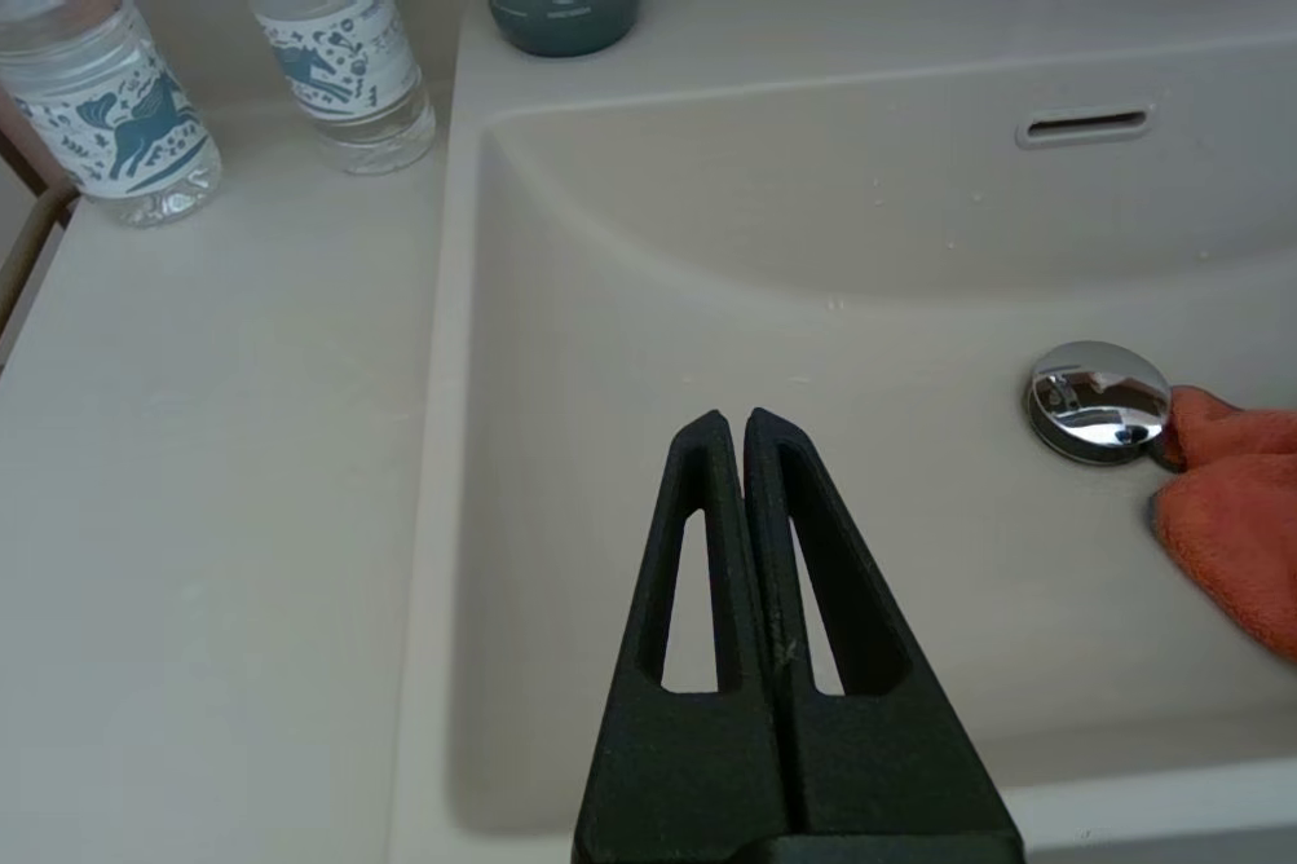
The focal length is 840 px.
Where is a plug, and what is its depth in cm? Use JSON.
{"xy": [1099, 400], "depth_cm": 41.2}
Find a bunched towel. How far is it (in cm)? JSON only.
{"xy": [1269, 543], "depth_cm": 35.1}
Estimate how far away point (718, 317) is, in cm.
44.9
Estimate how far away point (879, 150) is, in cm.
41.0
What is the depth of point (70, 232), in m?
0.452
